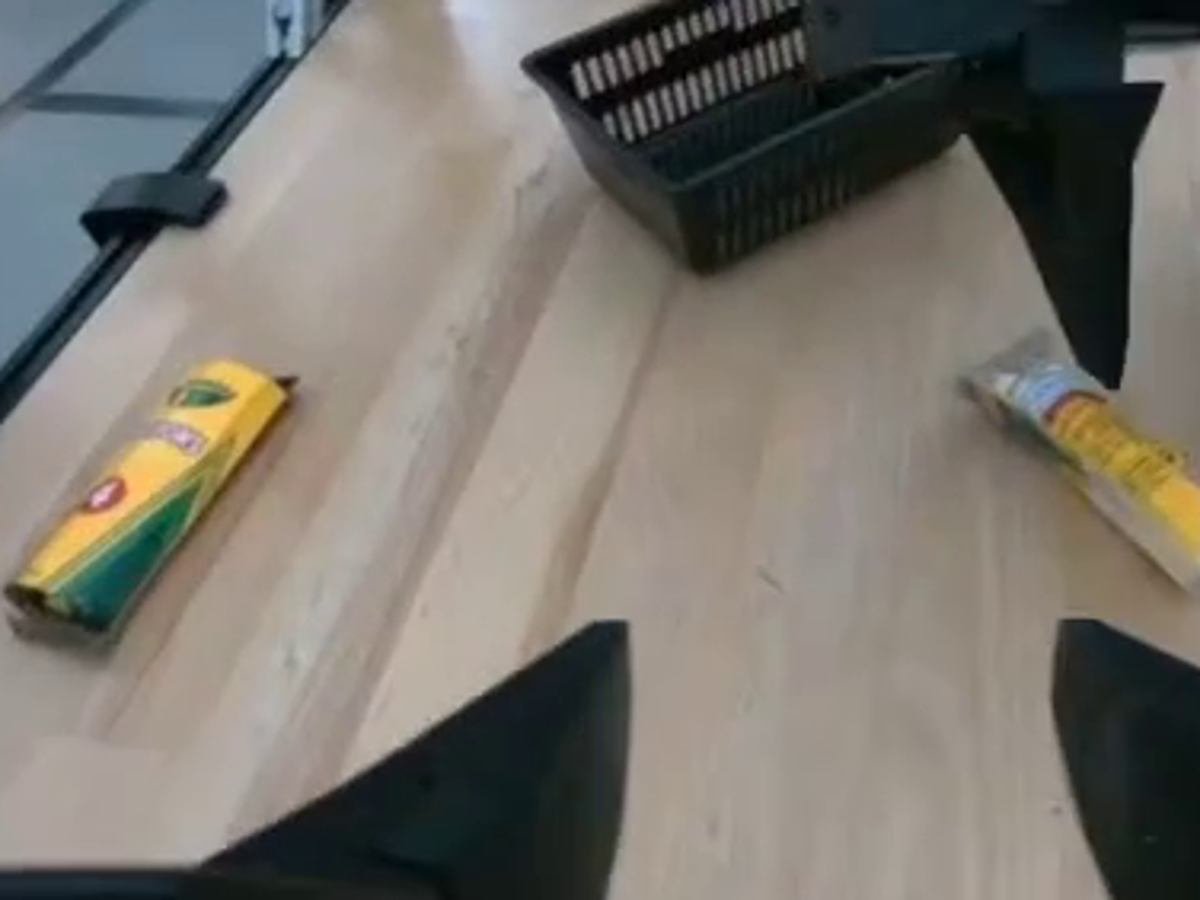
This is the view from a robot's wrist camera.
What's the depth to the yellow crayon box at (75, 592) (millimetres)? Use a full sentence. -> The yellow crayon box at (75, 592) has a depth from the camera of 301 millimetres.
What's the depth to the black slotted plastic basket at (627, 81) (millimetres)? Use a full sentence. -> The black slotted plastic basket at (627, 81) has a depth from the camera of 418 millimetres.
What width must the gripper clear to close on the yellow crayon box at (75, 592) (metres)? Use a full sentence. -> Edge to edge, the yellow crayon box at (75, 592) spans 0.031 metres.
